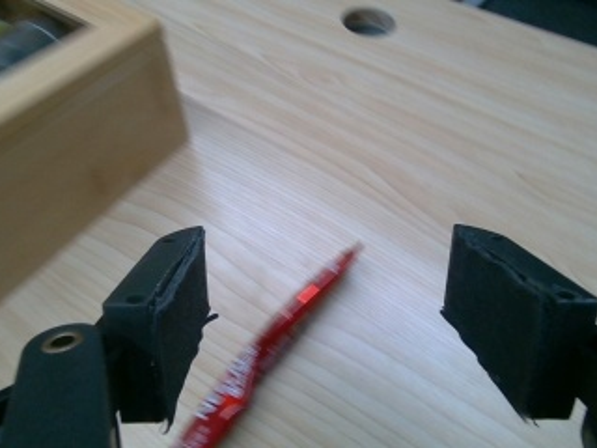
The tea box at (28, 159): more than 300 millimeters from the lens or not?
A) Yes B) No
B) No
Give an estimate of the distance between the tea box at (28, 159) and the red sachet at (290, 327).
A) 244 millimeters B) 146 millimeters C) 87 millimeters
B) 146 millimeters
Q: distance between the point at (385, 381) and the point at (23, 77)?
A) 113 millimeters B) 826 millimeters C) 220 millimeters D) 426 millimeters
C) 220 millimeters
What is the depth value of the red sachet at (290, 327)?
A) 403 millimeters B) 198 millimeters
B) 198 millimeters
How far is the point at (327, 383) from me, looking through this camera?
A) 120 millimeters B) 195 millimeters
B) 195 millimeters
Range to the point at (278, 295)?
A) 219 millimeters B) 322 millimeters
A) 219 millimeters
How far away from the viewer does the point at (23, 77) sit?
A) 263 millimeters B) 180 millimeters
B) 180 millimeters
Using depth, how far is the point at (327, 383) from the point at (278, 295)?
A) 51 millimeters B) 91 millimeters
A) 51 millimeters
